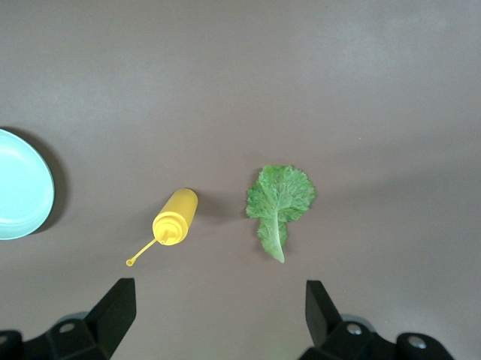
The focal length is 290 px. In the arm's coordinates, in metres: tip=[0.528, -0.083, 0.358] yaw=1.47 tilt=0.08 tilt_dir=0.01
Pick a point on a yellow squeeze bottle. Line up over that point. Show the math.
Yellow squeeze bottle: pixel (173, 221)
Spot straight below the gripper: (232, 174)
Offset right in the image: about -0.074 m
Offset up in the image: about -0.033 m
Image right, in the arm's axes = (cos(yaw), sin(yaw)) = (cos(1.47), sin(1.47)) = (0.101, 0.995)
Image up, in the arm's axes = (-sin(yaw), cos(yaw)) = (-0.995, 0.101)
Move = offset right * image right + offset up * image up = -0.074 * (0.101, 0.995) + (-0.033) * (-0.995, 0.101) = (0.025, -0.077) m
Target = tip + move = (0.528, -0.083) + (0.025, -0.077) = (0.553, -0.160) m
Distance to move = sqrt(0.025^2 + (-0.077)^2) = 0.081 m
Lined up before the move (within 0.02 m)? 0.081 >= 0.02, so no
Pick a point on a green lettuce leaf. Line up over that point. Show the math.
Green lettuce leaf: pixel (281, 195)
Spot straight below the gripper: (232, 174)
Offset right in the image: about 0.085 m
Offset up in the image: about -0.035 m
Image right, in the arm's axes = (cos(yaw), sin(yaw)) = (cos(1.47), sin(1.47)) = (0.101, 0.995)
Image up, in the arm's axes = (-sin(yaw), cos(yaw)) = (-0.995, 0.101)
Move = offset right * image right + offset up * image up = 0.085 * (0.101, 0.995) + (-0.035) * (-0.995, 0.101) = (0.043, 0.081) m
Target = tip + move = (0.528, -0.083) + (0.043, 0.081) = (0.571, -0.002) m
Distance to move = sqrt(0.043^2 + 0.081^2) = 0.092 m
Lined up before the move (within 0.02 m)? 0.092 >= 0.02, so no
